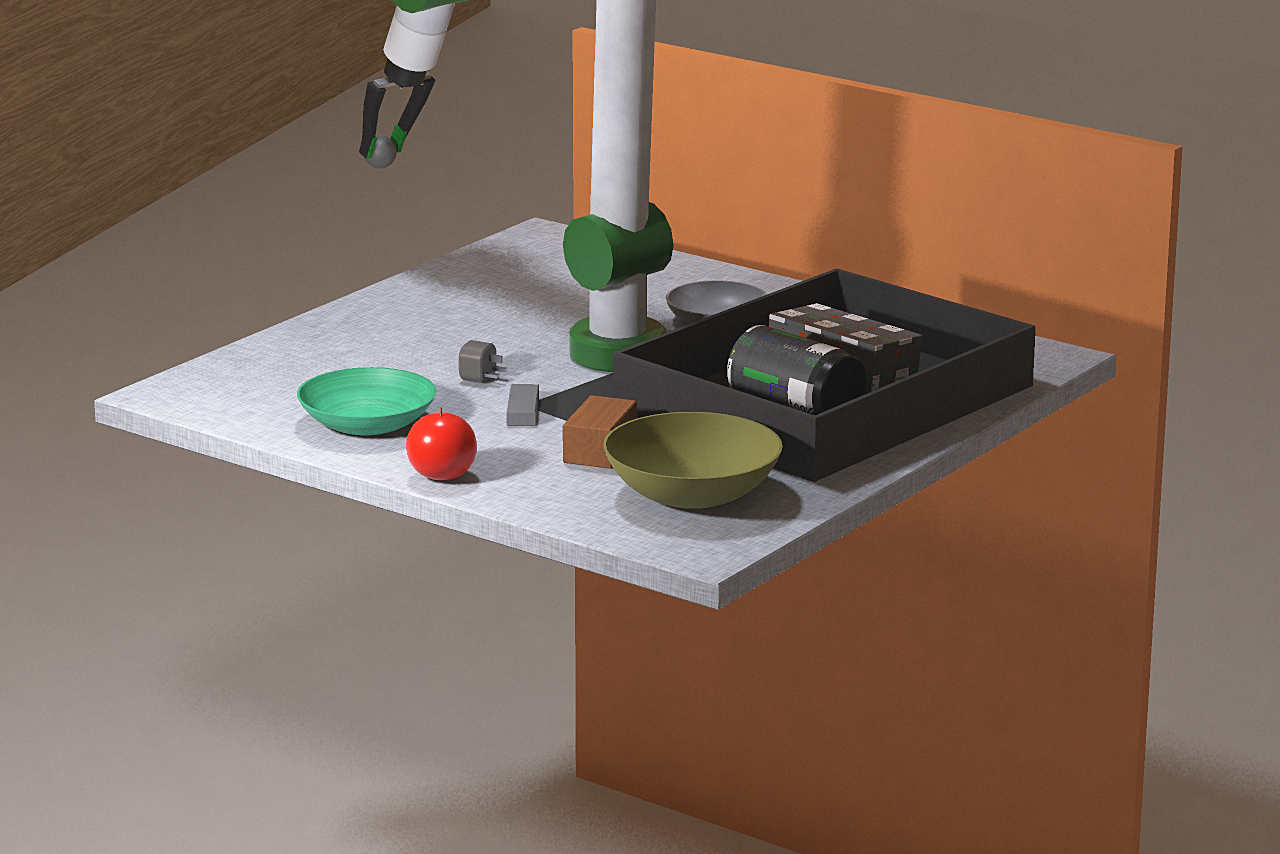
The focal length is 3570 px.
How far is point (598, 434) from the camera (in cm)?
392.8
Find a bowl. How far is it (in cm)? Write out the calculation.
Location: (692, 457)
Edge pixels: (609, 460), (776, 460)
Size in the image = 776 - 609 = 167 px
Actual size ≈ 18.1 cm
Distance = focal length × actual size / size in the image = 3570 × 18.1 / 167 = 386.9 cm
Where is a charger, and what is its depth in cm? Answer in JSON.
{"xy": [479, 362], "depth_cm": 416.2}
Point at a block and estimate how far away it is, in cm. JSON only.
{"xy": [522, 405], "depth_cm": 406.8}
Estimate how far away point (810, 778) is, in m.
4.902
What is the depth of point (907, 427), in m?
4.012
